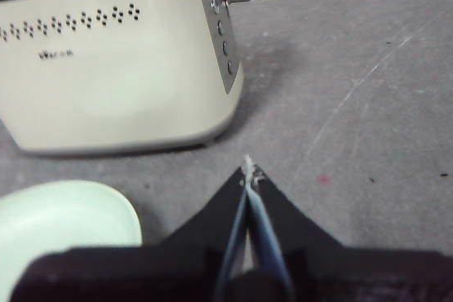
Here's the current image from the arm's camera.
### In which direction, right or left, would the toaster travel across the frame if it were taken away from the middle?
left

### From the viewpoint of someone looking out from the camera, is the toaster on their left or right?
left

